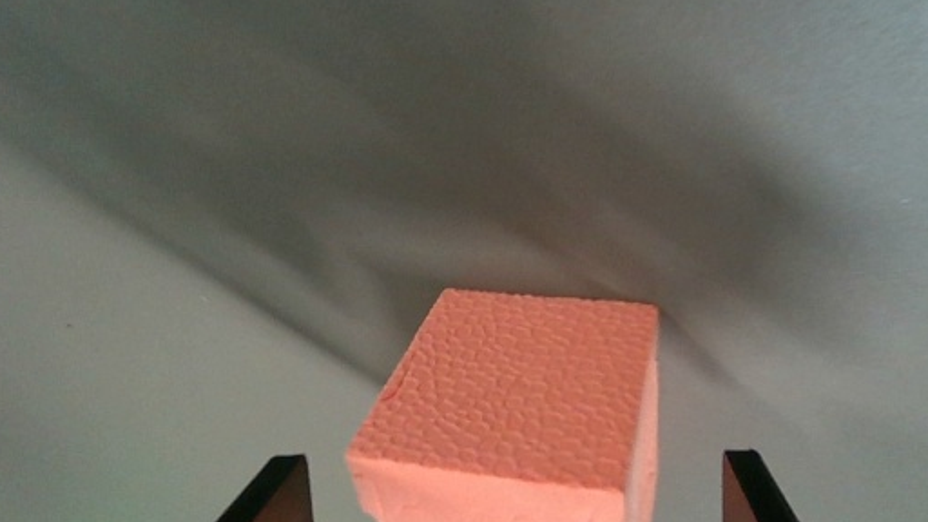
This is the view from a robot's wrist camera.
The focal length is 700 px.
from the fingertips, is the orange block at 515,473 under 8 cm away Answer: Yes
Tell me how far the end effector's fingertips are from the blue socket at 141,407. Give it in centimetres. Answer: I'd need a view that shows the blue socket, and this one doesn't.
